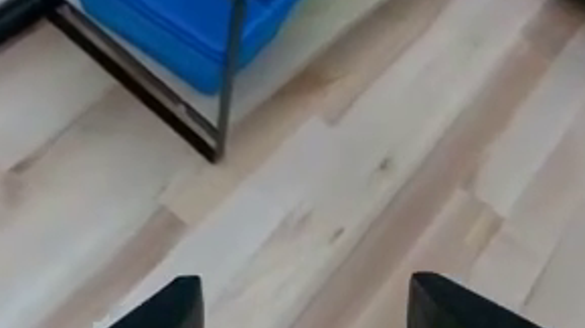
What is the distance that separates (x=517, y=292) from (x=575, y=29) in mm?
313

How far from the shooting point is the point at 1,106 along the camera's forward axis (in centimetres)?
49.8

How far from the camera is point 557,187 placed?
1.875 feet

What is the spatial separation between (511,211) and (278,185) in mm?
194

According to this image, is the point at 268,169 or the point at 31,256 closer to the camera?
the point at 31,256

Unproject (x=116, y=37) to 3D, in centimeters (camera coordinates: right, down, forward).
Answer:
(-13.5, -9.6, 49.5)

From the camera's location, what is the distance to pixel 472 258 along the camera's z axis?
51.6cm

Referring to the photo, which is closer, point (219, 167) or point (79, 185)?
point (79, 185)

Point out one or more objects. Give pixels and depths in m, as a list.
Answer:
- black upright rail [229,75]: 0.416 m

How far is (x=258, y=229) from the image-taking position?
48.9cm

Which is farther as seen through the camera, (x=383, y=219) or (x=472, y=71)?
(x=472, y=71)

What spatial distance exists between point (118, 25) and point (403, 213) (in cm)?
26.1

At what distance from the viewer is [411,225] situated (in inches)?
20.47

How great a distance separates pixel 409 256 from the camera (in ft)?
1.657

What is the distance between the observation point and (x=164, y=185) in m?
0.492

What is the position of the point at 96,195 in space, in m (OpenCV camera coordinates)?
(-0.146, 0.023, 0.476)

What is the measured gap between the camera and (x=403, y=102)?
0.585 meters

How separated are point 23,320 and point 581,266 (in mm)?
424
